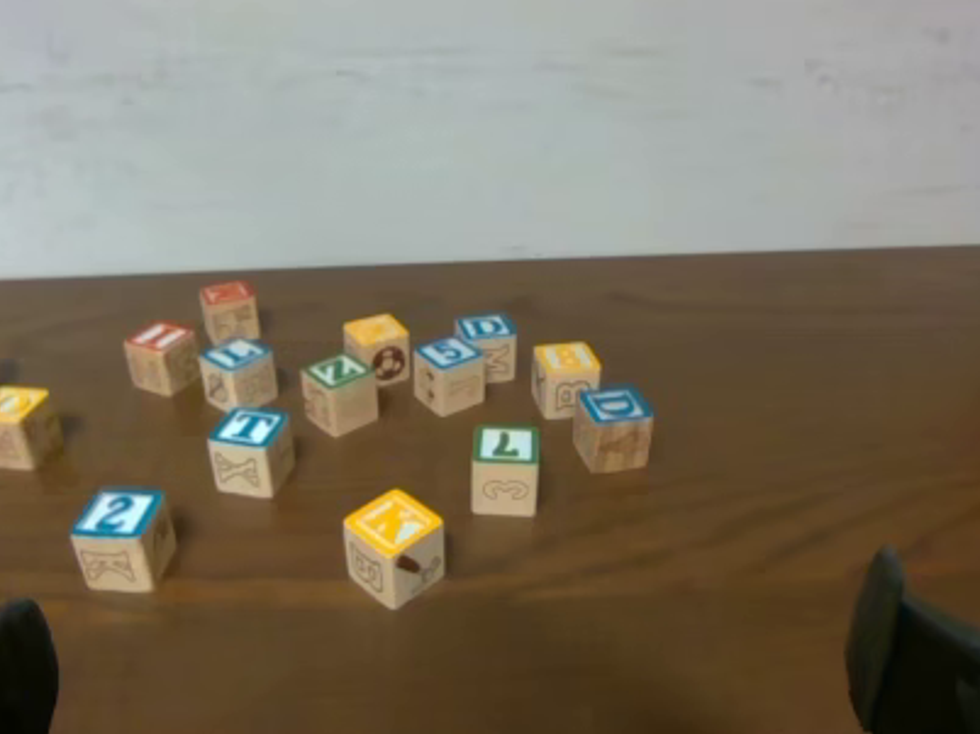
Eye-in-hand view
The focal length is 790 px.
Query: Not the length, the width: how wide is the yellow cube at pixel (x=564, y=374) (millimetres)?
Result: 36 millimeters.
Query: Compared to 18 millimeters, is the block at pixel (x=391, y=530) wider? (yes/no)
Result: Yes.
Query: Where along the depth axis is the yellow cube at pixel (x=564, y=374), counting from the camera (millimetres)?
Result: 419 millimeters.
